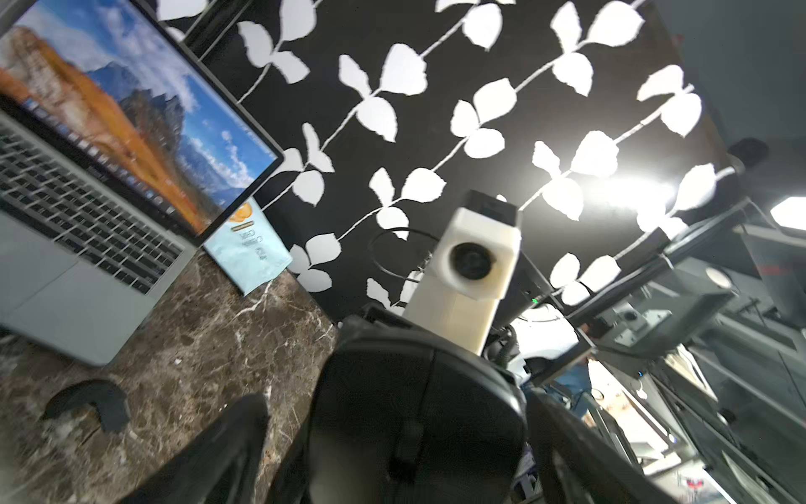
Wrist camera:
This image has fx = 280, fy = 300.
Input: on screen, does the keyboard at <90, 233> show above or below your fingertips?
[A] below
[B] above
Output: [B] above
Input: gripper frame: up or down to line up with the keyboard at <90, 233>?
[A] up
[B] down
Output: [B] down
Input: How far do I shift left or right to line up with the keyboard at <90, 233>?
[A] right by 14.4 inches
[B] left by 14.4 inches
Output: [B] left by 14.4 inches
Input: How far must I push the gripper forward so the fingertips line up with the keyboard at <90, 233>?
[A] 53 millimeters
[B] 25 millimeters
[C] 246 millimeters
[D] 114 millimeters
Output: [C] 246 millimeters
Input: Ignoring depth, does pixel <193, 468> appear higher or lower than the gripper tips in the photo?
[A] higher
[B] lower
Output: [B] lower
